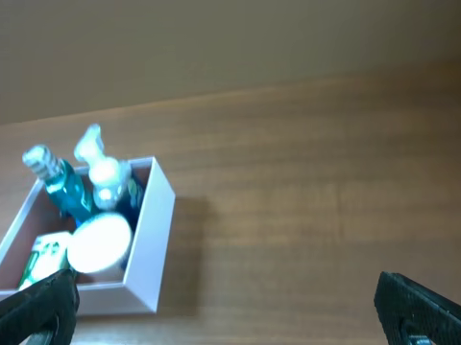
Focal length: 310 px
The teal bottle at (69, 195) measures 40 mm across.
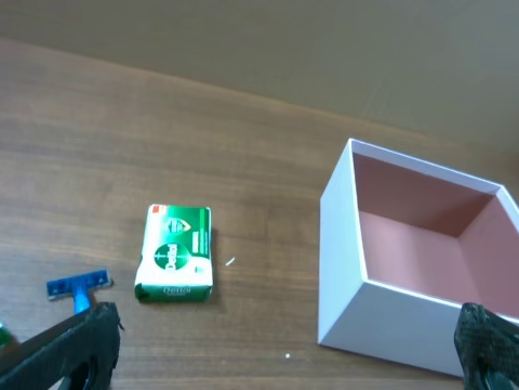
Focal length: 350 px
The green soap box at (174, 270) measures 53 mm across.
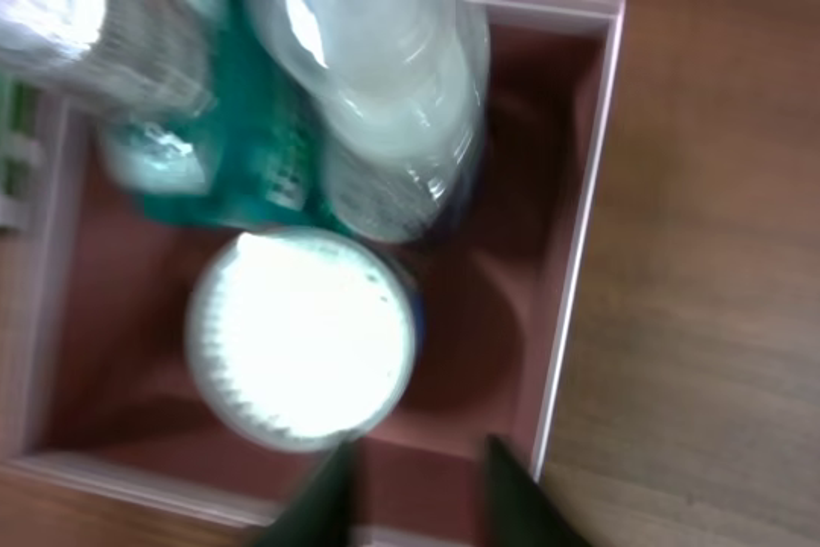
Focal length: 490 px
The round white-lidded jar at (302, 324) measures 87 mm across.
